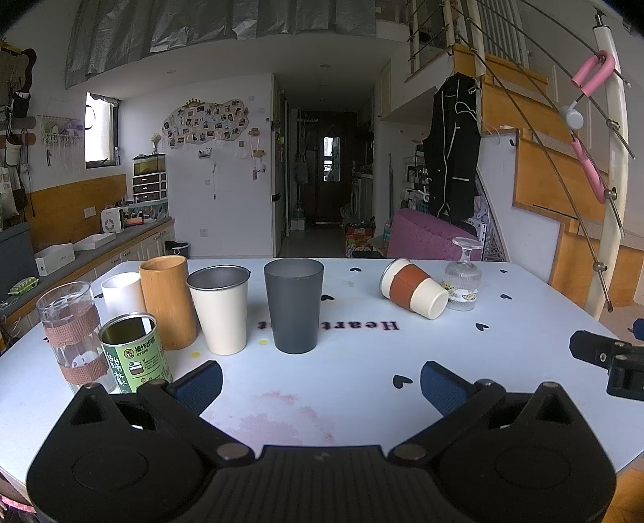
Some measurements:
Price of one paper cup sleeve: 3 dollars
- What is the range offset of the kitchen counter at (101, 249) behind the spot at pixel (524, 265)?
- Approximately 3.1 ft.
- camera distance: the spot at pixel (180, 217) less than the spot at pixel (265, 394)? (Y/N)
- N.
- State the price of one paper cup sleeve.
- One paper cup sleeve costs 3 dollars.
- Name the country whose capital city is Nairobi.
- Nairobi is the capital of Kenya.
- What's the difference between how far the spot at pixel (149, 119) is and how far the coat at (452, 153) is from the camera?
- Approximately 4.3 ft.
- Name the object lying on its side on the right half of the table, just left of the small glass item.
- A white cup with a brown band
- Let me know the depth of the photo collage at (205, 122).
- Approximately 8.1 ft.
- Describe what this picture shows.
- A black gripper faces a white table holding several cups, a green can and a small glass item, with a wooden staircase, a hallway and a long counter in the room behind.
